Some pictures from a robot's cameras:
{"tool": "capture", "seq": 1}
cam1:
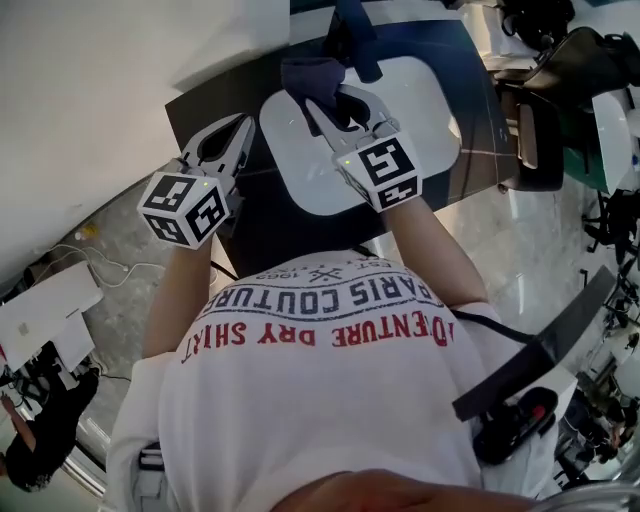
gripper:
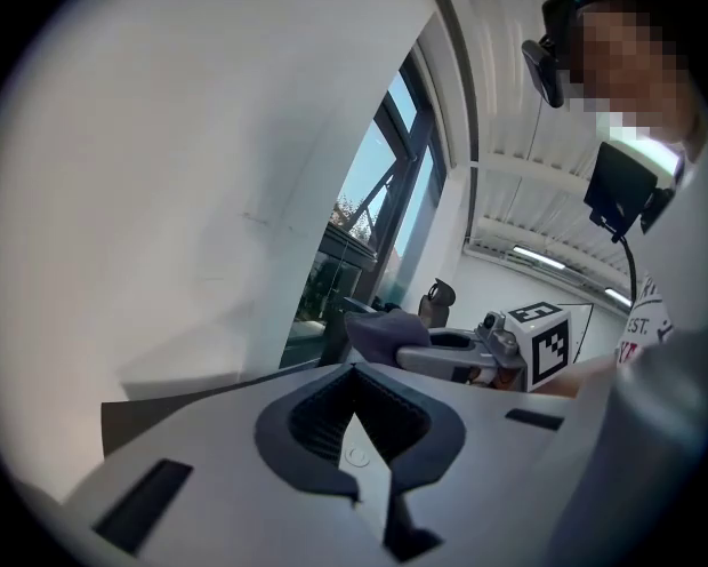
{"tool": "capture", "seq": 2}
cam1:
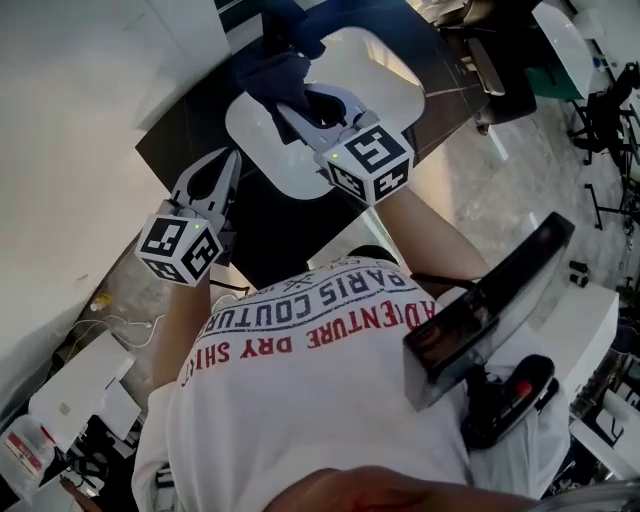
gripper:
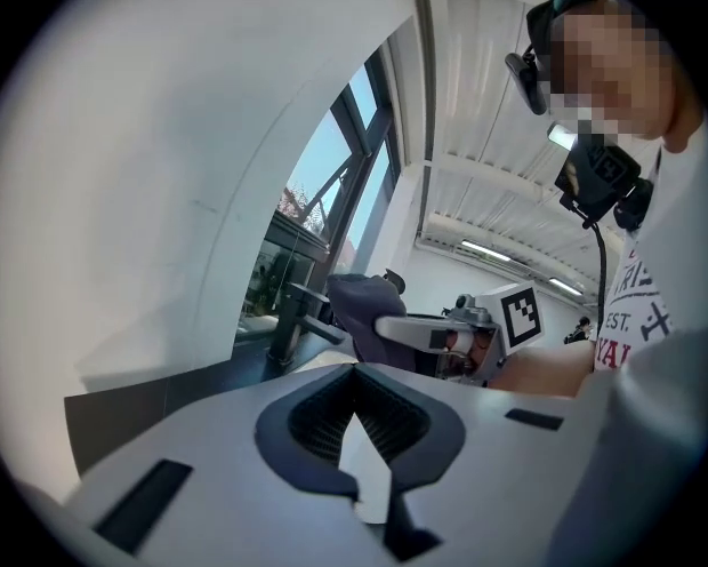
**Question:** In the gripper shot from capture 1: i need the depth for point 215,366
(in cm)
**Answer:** 23 cm.

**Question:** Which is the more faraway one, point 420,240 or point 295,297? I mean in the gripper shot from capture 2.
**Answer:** Point 420,240.

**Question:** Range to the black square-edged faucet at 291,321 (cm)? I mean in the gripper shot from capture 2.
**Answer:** 36 cm.

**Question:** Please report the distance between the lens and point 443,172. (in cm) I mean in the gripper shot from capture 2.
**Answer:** 220 cm.

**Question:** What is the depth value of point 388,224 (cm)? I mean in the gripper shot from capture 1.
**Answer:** 110 cm.

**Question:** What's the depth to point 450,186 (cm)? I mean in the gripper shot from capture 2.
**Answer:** 247 cm.

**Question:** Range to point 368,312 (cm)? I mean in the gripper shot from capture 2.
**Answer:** 19 cm.

